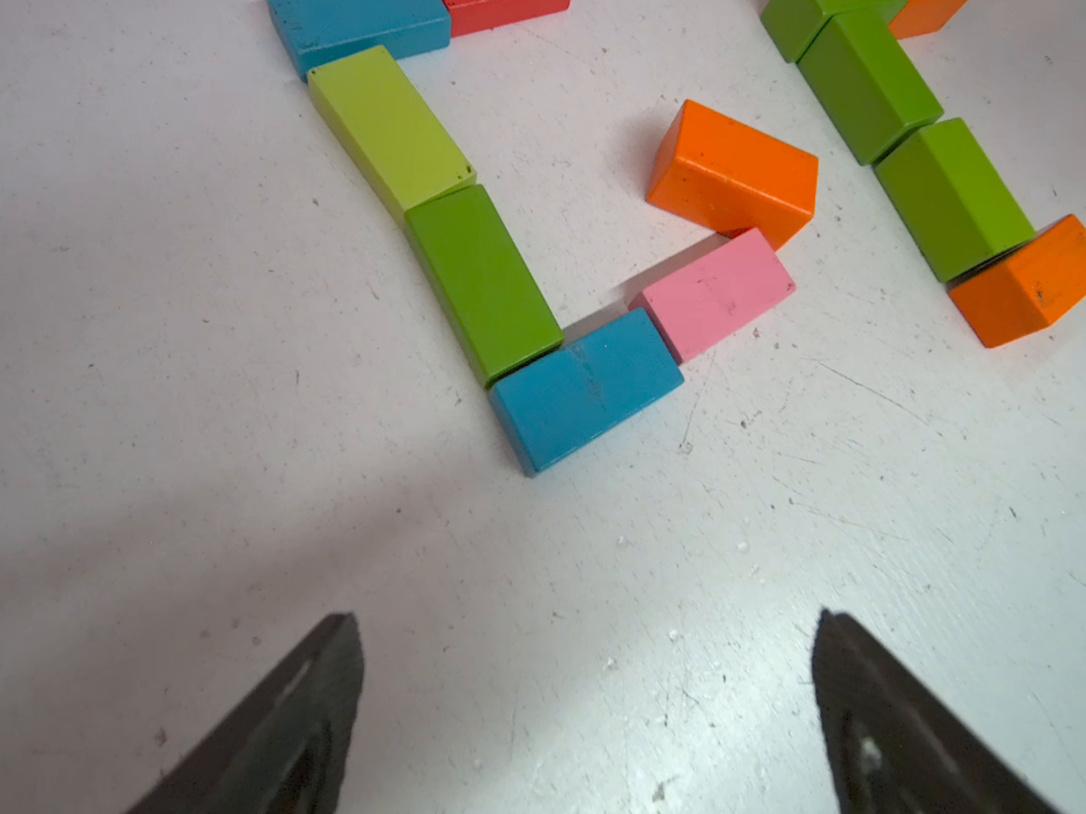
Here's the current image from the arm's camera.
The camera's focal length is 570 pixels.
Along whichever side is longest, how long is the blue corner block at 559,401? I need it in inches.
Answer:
It's 2.4 in long.
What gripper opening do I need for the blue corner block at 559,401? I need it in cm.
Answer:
The blue corner block at 559,401: about 2.8 cm.
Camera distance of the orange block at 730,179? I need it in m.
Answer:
That's 0.215 m.
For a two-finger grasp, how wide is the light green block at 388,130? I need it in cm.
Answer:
About 3.1 cm, judging by the image.
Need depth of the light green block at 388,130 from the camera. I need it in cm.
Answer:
Depth: 19.9 cm.
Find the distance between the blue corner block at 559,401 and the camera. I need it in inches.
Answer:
About 7.1 in.
